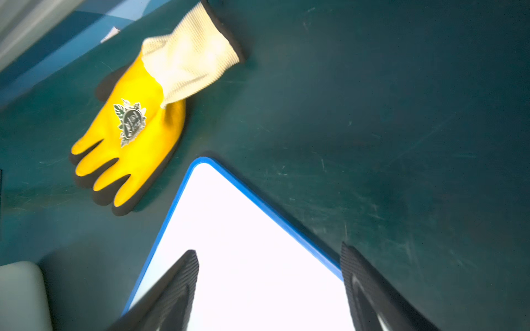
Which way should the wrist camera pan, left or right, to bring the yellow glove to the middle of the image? left
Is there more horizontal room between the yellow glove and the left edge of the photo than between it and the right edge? no
